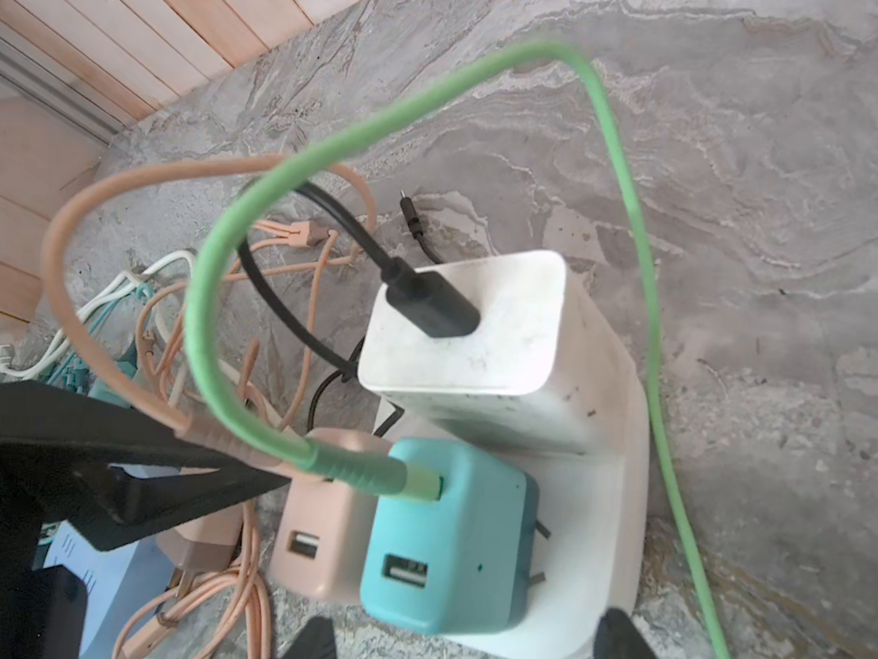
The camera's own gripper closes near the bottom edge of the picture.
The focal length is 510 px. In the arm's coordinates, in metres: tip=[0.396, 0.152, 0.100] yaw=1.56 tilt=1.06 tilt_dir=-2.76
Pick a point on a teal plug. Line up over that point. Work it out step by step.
Teal plug: pixel (444, 536)
Going straight down, the gripper lands at: (561, 636)
Error right in the image ≈ -0.008 m
Error up in the image ≈ 0.019 m
Image right, in the arm's axes = (cos(yaw), sin(yaw)) = (cos(1.56), sin(1.56)) = (0.011, 1.000)
Image up, in the arm's axes = (-sin(yaw), cos(yaw)) = (-1.000, 0.011)
Move = error right · image right + error up · image up = -0.008 · (0.011, 1.000) + 0.019 · (-1.000, 0.011) = (-0.019, -0.008) m
Goal = tip + move = (0.396, 0.152) + (-0.019, -0.008) = (0.377, 0.144) m
Length of the move = √((-0.019)² + (-0.008)²) = 0.021 m
Lined up before the move (within 0.02 m)? 0.021 ≥ 0.02, so no
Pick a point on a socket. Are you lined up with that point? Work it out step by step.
Socket: pixel (580, 536)
Going straight down, the gripper lands at: (561, 636)
Error right in the image ≈ 0.008 m
Error up in the image ≈ 0.023 m
Image right, in the arm's axes = (cos(yaw), sin(yaw)) = (cos(1.56), sin(1.56)) = (0.011, 1.000)
Image up, in the arm's axes = (-sin(yaw), cos(yaw)) = (-1.000, 0.011)
Move = error right · image right + error up · image up = 0.008 · (0.011, 1.000) + 0.023 · (-1.000, 0.011) = (-0.023, 0.008) m
Goal = tip + move = (0.396, 0.152) + (-0.023, 0.008) = (0.373, 0.160) m
Length of the move = √((-0.023)² + 0.008²) = 0.024 m
Lined up (within 0.02 m)? 0.024 ≥ 0.02, so no
